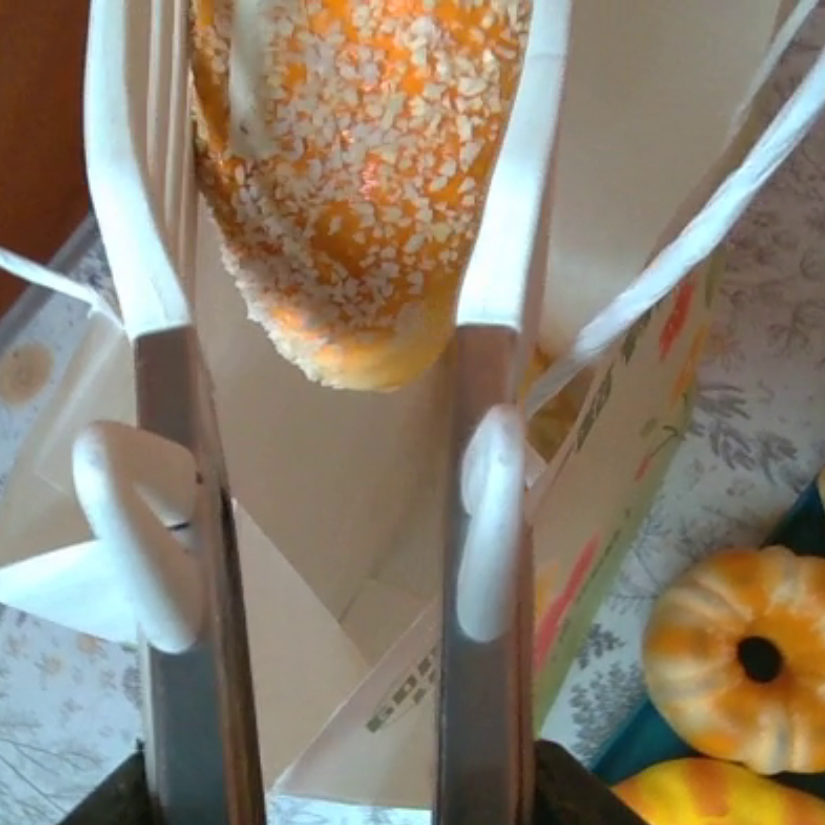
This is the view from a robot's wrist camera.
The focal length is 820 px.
Input: Would the pastry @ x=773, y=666 survive a crop that discards everything to the left of the gripper?
Output: Yes.
Input: Seen from the camera, to align the gripper with the pastry, should I move the pastry right or left?
Output: Left.
